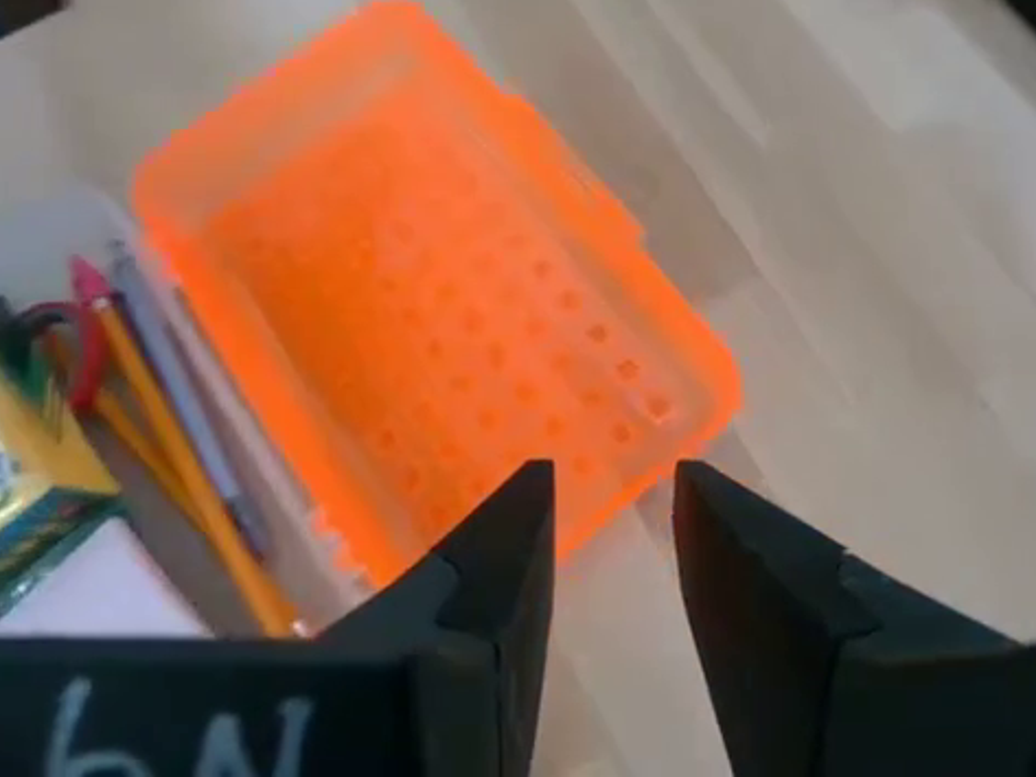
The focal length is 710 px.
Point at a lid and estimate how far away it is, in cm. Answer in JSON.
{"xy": [447, 364], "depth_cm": 27.6}
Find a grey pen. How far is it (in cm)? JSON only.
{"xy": [185, 416], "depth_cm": 26.1}
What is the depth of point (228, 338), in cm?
27.7
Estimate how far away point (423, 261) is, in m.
0.29
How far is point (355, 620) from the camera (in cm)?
6.1
